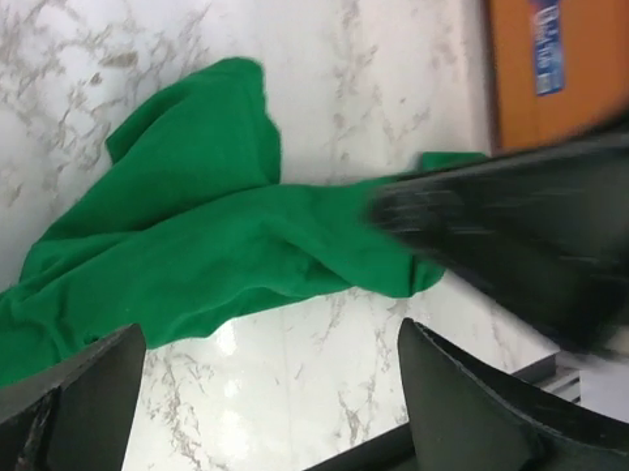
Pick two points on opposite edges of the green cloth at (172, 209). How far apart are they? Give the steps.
Actual size ≈ 14.6 cm
Endpoints: (147, 100), (201, 336)
Apparent size = √((201 - 147)² + (336 - 100)²) = 242 px
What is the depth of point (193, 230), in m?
0.276
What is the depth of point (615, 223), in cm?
14.3
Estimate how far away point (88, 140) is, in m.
0.296
